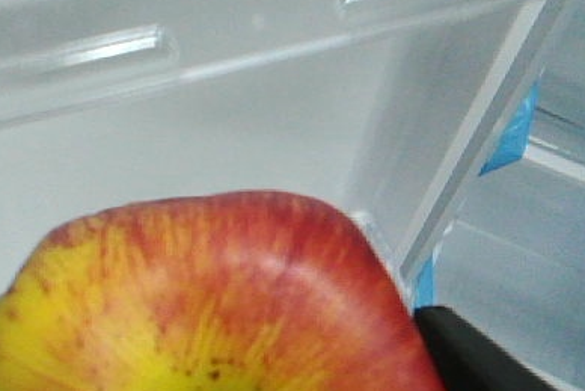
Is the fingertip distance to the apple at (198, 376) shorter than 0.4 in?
No
